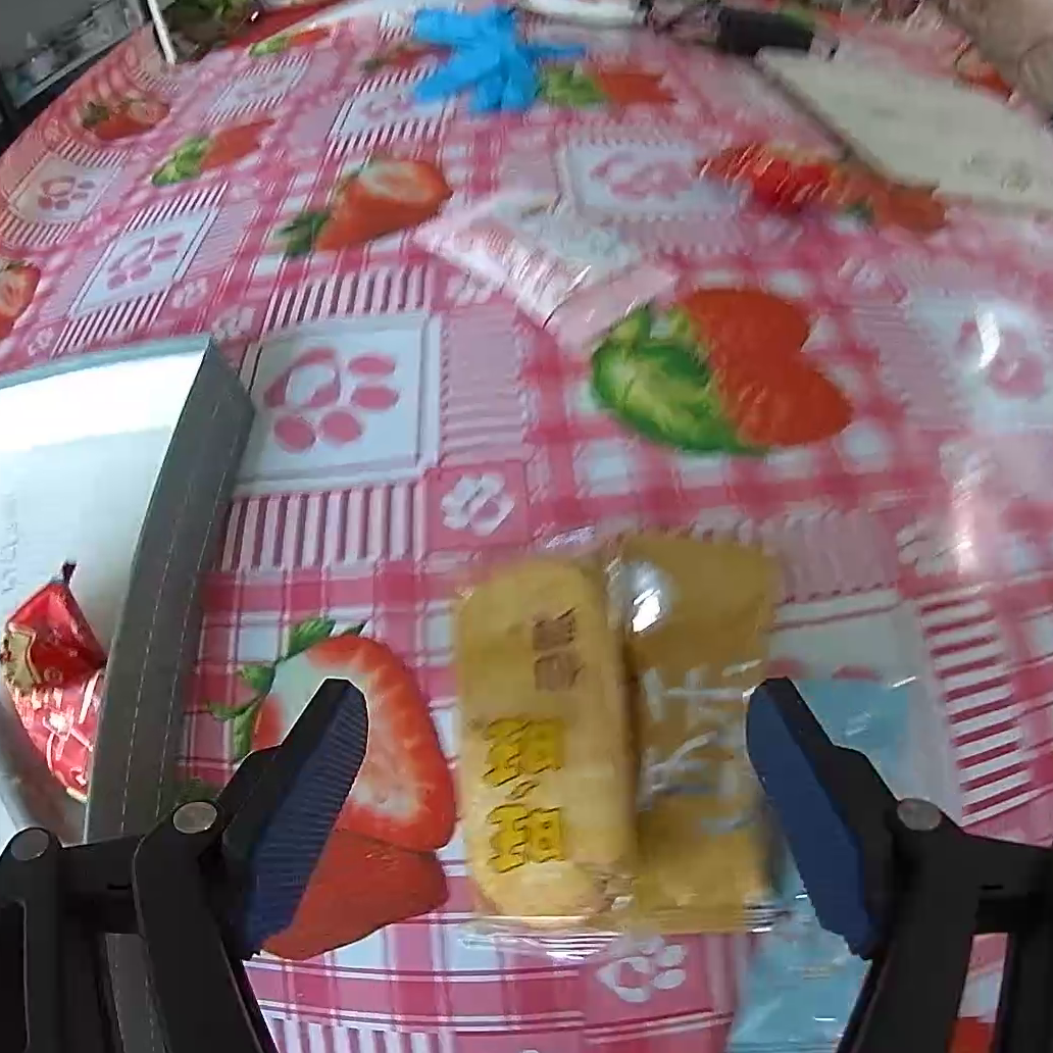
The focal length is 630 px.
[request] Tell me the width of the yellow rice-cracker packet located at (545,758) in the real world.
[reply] 1.4 inches
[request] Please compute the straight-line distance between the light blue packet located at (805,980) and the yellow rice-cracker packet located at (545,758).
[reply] 3.3 inches
